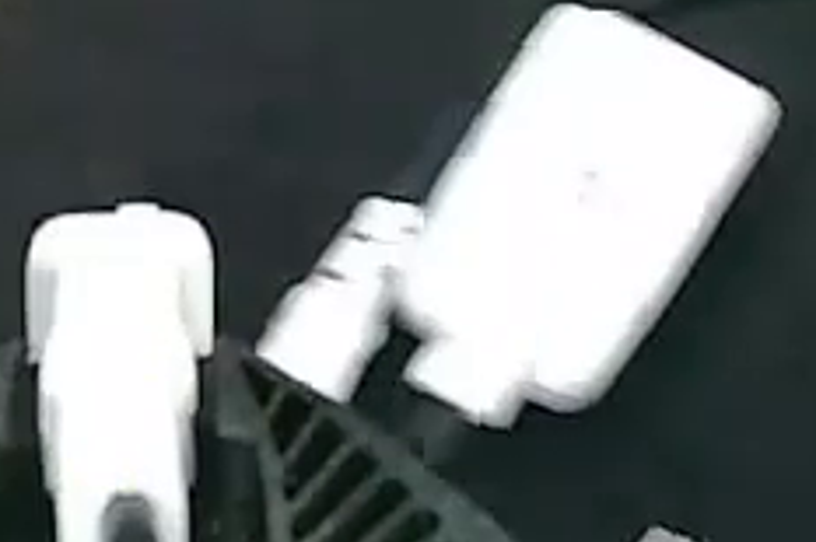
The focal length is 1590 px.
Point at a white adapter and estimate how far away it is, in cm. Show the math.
Location: (600, 162)
Opposite edges: (451, 406), (675, 42)
Apparent size = sqrt((675 - 451)**2 + (406 - 42)**2) = 427 px
Physical size ~ 5.8 cm
Distance from the camera = focal length * physical size / apparent size = 1590 * 5.8 / 427 = 21.6 cm
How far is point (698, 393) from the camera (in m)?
0.221
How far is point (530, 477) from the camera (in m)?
0.218
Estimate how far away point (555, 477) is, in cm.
21.8
